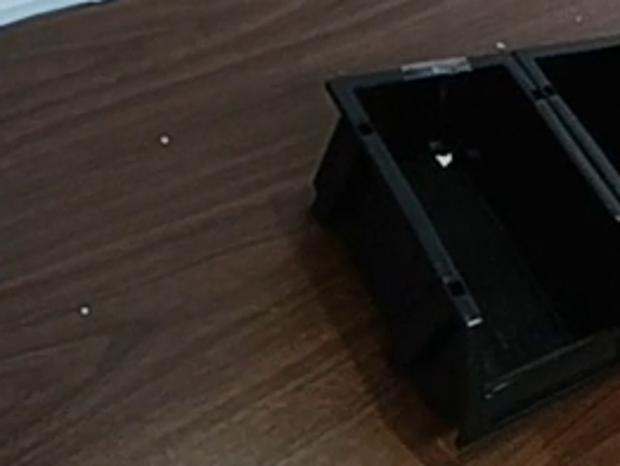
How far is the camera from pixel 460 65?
0.426 metres

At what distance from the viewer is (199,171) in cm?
44.6

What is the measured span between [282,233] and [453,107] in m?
0.120

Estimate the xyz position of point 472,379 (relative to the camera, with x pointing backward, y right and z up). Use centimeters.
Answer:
(-33.9, 7.0, -6.4)

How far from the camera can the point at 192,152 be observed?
452 millimetres

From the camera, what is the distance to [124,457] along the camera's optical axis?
1.102ft

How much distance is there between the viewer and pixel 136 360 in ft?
1.201

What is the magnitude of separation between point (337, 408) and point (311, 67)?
0.796 feet

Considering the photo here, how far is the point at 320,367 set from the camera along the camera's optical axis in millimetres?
386

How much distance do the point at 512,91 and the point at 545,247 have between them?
0.290 feet

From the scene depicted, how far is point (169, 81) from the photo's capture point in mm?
484

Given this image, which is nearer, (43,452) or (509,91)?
(43,452)

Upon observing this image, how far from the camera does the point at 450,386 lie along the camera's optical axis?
1.168 feet

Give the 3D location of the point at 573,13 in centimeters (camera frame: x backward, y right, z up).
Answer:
(-64.5, 23.0, 18.5)

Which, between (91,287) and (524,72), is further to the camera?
(524,72)

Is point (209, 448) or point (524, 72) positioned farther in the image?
point (524, 72)

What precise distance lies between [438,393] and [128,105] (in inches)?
9.69

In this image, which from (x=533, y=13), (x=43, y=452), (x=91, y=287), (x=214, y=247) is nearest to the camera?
(x=43, y=452)

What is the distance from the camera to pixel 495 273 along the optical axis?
440 mm

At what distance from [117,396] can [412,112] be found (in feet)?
0.709

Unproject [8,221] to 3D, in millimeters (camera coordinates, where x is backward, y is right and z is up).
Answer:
(-395, -157, 4)

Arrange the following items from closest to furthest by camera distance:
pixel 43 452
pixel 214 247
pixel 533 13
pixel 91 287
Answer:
pixel 43 452 → pixel 91 287 → pixel 214 247 → pixel 533 13

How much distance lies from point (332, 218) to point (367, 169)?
2.27 inches
